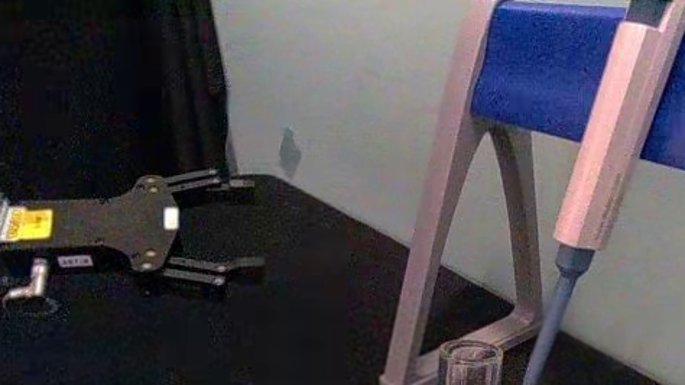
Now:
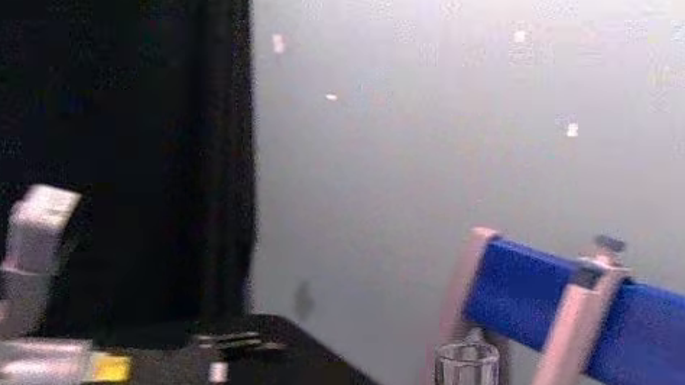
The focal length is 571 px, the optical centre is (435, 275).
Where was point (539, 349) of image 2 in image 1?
[578, 135]
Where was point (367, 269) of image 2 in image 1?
[353, 102]
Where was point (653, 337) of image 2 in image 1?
out of view
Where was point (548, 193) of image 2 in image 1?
out of view
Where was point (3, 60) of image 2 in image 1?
out of view
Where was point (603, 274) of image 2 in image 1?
out of view
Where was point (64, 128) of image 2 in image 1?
out of view
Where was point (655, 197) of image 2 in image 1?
out of view
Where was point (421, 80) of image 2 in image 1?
out of view
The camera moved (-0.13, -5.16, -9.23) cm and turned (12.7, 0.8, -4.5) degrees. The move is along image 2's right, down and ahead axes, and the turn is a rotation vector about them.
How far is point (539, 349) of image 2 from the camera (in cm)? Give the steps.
Same point in image 1: (578, 135)
Lens distortion: small
With the camera's turn undone = (578, 135) rotated by (-12.7, -0.8, 4.5) degrees = (571, 275)
Disparity in y = 275 - 349 = -74 px
Pixels from centre = 275 - 275 = 0 px
Depth = (focal length * move down - pixels from centre * move ahead) / disparity = (571 * (-5.16) - 0 * (-9.23)) / (-74) = (-2946.36 - 0) / (-74) = -2946.36 / (-74) = 39.8 cm
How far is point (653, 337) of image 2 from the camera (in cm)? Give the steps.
Same point in image 1: out of view, so can't triangulate
Depth by eye: about 34.3 cm
